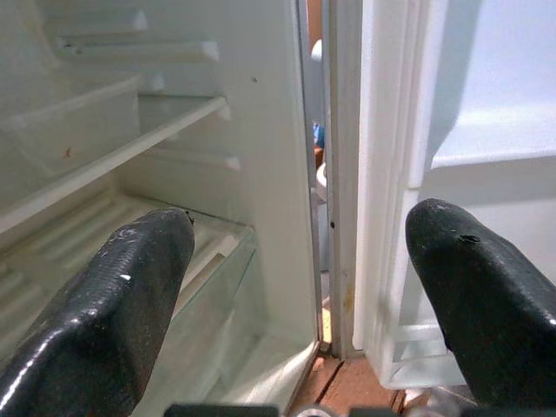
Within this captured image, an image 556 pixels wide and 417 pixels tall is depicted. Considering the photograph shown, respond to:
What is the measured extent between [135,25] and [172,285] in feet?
1.264

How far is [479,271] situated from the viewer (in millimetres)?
69

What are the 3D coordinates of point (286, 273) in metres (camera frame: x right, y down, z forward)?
(0.009, 0.095, 0.517)

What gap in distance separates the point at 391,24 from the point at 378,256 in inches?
8.84

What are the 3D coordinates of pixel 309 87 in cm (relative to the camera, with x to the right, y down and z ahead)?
(2.9, -11.7, 34.5)

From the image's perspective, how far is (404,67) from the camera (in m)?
0.246

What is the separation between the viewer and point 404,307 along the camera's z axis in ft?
1.299

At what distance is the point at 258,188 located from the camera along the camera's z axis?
444 mm

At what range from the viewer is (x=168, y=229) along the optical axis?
0.273ft

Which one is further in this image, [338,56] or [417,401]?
[417,401]

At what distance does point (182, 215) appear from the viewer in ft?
0.334

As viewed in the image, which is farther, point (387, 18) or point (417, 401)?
point (417, 401)

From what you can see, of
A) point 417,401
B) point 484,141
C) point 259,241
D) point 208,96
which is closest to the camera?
point 484,141

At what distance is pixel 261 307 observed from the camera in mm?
569

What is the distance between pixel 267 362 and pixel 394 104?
1.447 ft

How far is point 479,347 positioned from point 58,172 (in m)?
0.291

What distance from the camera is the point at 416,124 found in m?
0.254

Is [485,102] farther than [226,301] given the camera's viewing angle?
No

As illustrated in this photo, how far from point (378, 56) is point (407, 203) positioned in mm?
121

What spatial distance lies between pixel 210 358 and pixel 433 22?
446 mm

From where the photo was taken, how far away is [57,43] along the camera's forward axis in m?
0.447

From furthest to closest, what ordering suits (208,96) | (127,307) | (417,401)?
1. (417,401)
2. (208,96)
3. (127,307)

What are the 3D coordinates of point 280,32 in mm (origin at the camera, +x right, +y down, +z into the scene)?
(0, -159, 322)
